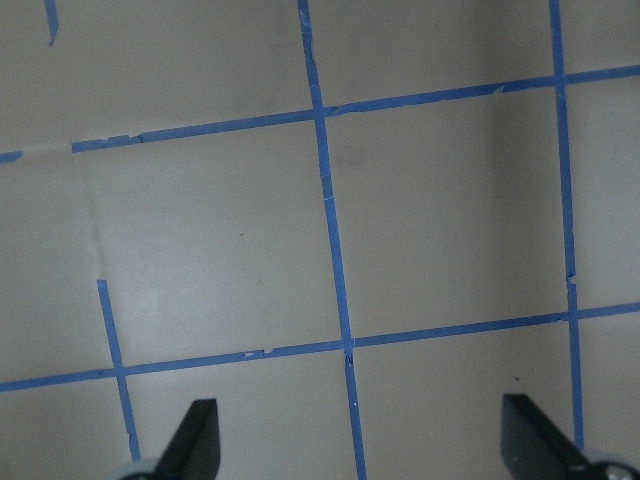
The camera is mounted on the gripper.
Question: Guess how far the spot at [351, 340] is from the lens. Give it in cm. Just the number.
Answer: 49.2

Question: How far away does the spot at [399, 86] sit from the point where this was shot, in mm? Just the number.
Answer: 456

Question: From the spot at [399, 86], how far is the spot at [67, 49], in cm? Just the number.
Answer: 32.7

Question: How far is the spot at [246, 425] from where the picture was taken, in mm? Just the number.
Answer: 506

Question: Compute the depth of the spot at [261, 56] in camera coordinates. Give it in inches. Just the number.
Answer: 17.9

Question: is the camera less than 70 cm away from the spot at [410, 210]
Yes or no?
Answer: Yes

